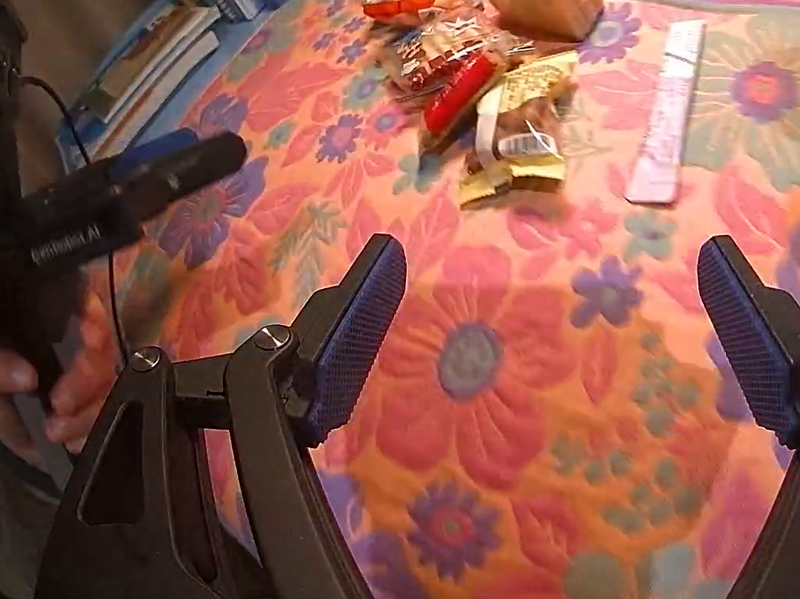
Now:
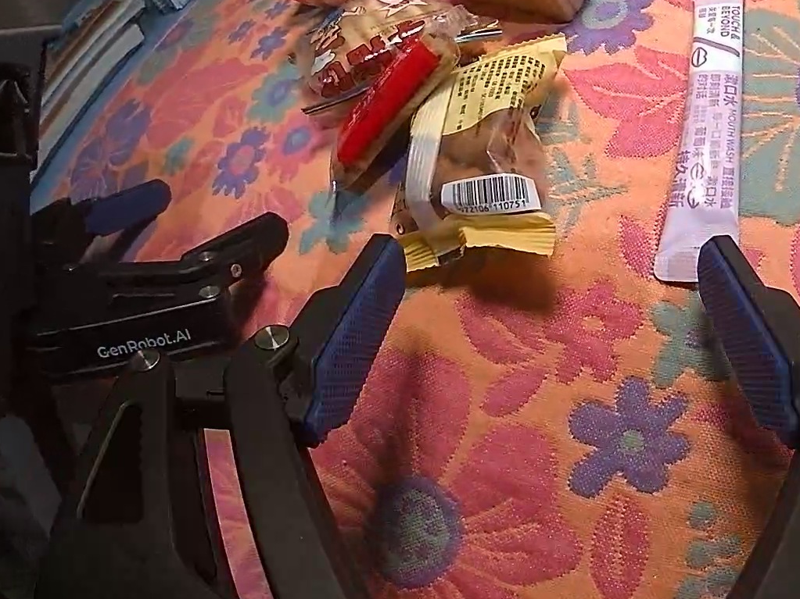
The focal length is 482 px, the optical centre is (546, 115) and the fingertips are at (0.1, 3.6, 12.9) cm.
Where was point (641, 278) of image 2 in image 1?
[618, 199]
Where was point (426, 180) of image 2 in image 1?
[489, 138]
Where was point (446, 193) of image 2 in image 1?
[501, 145]
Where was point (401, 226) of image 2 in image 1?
[470, 168]
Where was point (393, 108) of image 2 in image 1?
[465, 98]
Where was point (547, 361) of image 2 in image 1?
[559, 247]
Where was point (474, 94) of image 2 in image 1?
[518, 88]
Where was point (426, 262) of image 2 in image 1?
[486, 191]
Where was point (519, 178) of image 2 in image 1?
[545, 136]
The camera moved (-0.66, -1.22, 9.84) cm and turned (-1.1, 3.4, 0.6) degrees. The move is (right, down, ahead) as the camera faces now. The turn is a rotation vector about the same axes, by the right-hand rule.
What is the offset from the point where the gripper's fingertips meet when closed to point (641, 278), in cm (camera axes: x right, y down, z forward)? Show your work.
In image 1: (618, 199)
Lens distortion: small
Corrected for the turn = (618, 199) rotated by (1.1, -3.4, -0.6) degrees = (590, 188)
Disparity in y = 188 - 278 = -90 px
Pixels from centre = 188 - 115 = 73 px
Depth = (focal length * move down - pixels from centre * move ahead) / disparity = (482 * (-1.22) - 73 * 9.84) / (-90) = (-588.04 - 718.32) / (-90) = -1306.36 / (-90) = 14.5 cm
Right of the camera ≈ 3.1 cm
Down from the camera ≈ 5.2 cm
From the fingertips = (right, down, depth) - fingertips = (3.1, 5.2, 14.5) - (0.1, 3.6, 12.9) = (3.0, 1.6, 1.6) cm
Would closing now pinch that exact spot? no
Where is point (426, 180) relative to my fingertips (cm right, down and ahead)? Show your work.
In image 1: (489, 138)
Lens distortion: small
Corrected for the turn = (489, 138) rotated by (1.1, -3.4, -0.6) degrees = (460, 130)
Disparity in y = 130 - 180 = -50 px
Pixels from centre = 130 - 115 = 15 px
Depth = (focal length * move down - pixels from centre * move ahead) / disparity = (482 * (-1.22) - 15 * 9.84) / (-50) = (-588.04 - 147.6) / (-50) = -735.64 / (-50) = 14.7 cm
Right of the camera = (x - centre x) * depth / focal length = (426 - 546) * 14.7 / 482 = -3.7 cm
Down from the camera = (y - centre y) * depth / focal length = (180 - 115) * 14.7 / 482 = 2.0 cm
From the fingertips = (right, down, depth) - fingertips = (-3.7, 2.0, 14.7) - (0.1, 3.6, 12.9) = (-3.8, -1.6, 1.8) cm
Would closing now pinch that exact spot? no
